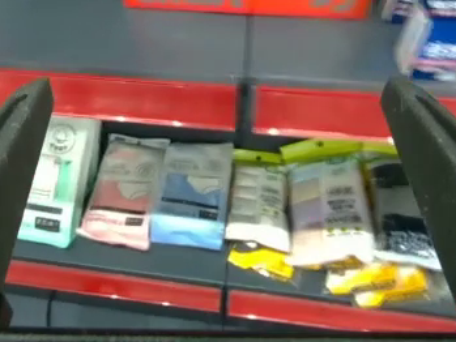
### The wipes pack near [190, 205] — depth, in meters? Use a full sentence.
The estimated depth of the wipes pack near [190, 205] from the camera is 0.701 meters.

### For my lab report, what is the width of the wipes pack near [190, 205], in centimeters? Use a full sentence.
Width-wise, the wipes pack near [190, 205] comes in at 10.7 centimeters.

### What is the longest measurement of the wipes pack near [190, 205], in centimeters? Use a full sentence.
The real-world length of the wipes pack near [190, 205] comes to approximately 18.0 centimeters.

